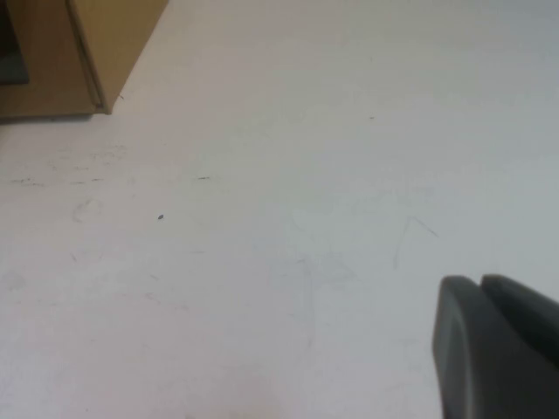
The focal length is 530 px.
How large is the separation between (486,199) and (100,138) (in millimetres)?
288

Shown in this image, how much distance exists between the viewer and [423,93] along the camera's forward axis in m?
0.434

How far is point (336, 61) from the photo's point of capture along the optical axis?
0.491 metres

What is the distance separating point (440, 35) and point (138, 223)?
354 mm

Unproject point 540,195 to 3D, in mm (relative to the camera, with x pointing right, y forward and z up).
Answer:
(166, 329, 12)

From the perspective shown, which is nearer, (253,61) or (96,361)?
(96,361)

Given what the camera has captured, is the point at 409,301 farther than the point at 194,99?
No

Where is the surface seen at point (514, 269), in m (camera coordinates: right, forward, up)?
(0.130, 0.286, -0.029)

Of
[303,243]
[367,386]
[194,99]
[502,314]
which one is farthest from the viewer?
[194,99]

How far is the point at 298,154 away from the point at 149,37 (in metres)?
0.274

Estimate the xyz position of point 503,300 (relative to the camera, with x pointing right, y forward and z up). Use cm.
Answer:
(4.2, 9.7, -1.6)

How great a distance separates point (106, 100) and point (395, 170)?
0.794 feet

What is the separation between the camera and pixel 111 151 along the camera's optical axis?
40.6 centimetres

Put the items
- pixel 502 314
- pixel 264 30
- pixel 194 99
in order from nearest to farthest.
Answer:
pixel 502 314
pixel 194 99
pixel 264 30

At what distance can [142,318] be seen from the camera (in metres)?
0.280

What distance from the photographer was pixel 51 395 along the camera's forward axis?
250 millimetres

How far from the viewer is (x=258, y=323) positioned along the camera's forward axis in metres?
0.272

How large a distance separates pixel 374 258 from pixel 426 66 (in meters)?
0.244

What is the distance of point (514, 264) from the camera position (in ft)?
0.948

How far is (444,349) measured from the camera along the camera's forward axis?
0.111 m

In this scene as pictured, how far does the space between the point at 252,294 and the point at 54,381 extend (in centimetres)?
10.5

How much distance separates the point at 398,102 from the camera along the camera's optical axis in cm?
42.7

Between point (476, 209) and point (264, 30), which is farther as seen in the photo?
point (264, 30)
